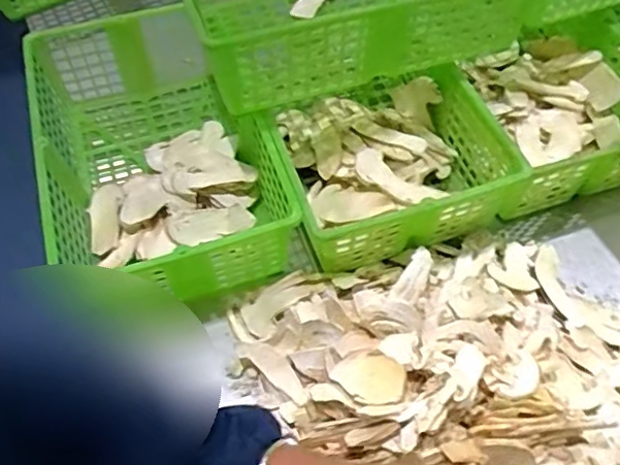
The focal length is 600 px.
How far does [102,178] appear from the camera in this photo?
673 millimetres

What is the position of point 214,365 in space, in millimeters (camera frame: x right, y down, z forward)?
(-92, 127, 577)

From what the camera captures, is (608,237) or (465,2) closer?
(465,2)

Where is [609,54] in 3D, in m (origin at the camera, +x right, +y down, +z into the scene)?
(0.351, -0.210, 0.705)

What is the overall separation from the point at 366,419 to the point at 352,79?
32.3cm

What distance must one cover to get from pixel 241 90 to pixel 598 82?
435mm

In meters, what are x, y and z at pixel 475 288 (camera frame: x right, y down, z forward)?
(0.153, 0.052, 0.559)

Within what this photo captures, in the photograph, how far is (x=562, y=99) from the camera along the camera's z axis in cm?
69.8

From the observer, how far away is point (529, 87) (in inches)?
27.20

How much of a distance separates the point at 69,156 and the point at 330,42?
0.31 meters

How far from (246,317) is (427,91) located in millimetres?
316

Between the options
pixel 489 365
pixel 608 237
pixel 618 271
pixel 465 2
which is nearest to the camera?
pixel 489 365

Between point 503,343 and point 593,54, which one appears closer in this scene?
point 503,343

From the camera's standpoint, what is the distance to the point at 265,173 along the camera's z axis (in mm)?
603

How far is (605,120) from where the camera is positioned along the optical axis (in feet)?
2.26

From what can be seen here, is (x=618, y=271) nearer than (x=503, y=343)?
No

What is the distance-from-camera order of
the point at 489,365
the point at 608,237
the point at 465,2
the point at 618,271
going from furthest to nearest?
the point at 608,237, the point at 618,271, the point at 465,2, the point at 489,365

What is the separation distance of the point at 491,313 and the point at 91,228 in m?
0.40

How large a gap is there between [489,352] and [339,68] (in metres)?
0.29

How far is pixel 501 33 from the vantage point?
2.015ft

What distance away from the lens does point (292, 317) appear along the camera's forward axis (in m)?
0.55

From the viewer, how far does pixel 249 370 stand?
545 millimetres

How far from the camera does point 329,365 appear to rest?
20.56 inches
